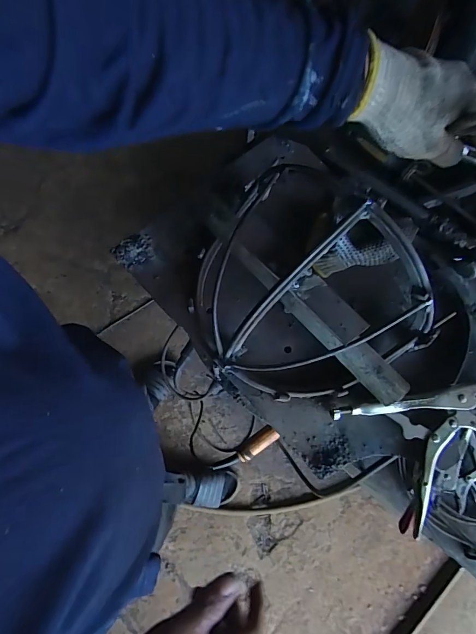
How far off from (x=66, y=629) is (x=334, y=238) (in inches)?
12.52

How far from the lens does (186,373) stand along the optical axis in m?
1.24

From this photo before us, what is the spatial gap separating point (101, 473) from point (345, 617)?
4.003ft

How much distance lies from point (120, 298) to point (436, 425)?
111.5cm

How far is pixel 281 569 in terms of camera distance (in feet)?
3.61

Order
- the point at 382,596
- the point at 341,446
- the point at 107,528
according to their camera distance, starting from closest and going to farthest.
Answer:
1. the point at 107,528
2. the point at 341,446
3. the point at 382,596

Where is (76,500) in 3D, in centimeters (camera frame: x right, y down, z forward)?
(-9.4, 10.7, 21.4)

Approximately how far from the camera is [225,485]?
3.704 feet

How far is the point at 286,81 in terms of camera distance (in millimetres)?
269

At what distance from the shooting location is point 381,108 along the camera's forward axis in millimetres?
297

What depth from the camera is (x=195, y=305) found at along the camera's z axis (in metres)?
0.40

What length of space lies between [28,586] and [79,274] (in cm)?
130.8

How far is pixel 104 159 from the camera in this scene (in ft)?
4.44

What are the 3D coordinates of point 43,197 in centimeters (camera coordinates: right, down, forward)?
(-66.5, -40.8, 125.7)

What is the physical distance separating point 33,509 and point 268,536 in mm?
1105

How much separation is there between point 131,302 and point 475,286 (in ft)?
3.52

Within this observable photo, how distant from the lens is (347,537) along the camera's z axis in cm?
113.0

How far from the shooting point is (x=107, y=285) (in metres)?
1.30

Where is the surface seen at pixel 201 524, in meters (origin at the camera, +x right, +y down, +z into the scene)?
(-0.113, 0.637, 1.128)

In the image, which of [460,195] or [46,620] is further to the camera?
[460,195]

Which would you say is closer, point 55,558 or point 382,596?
point 55,558

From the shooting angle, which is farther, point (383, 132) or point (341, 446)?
point (341, 446)

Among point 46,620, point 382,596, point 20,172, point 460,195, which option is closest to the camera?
point 46,620
